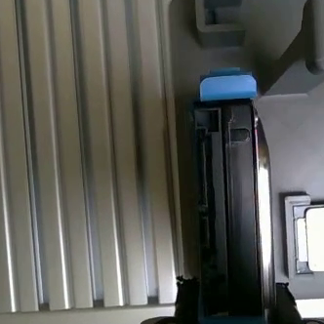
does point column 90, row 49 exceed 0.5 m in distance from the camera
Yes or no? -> No.
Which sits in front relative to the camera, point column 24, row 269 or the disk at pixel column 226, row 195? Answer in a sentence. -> When point column 24, row 269 and the disk at pixel column 226, row 195 are compared by distance to the camera, the closer is the disk at pixel column 226, row 195.
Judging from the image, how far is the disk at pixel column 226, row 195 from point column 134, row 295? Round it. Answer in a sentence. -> The real-world distance between the disk at pixel column 226, row 195 and point column 134, row 295 is approximately 0.19 m.
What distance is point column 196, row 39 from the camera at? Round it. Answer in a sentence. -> The camera sees point column 196, row 39 at a depth of 0.26 m.
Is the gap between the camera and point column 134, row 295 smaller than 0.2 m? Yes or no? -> No.
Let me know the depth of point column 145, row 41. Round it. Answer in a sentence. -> Point column 145, row 41 lies at roughly 0.27 m from the camera.
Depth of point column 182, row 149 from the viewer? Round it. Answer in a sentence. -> The image puts point column 182, row 149 at a depth of 0.27 m.
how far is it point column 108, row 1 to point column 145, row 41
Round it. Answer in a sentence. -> A string stretched from point column 108, row 1 to point column 145, row 41 would measure 0.04 m.
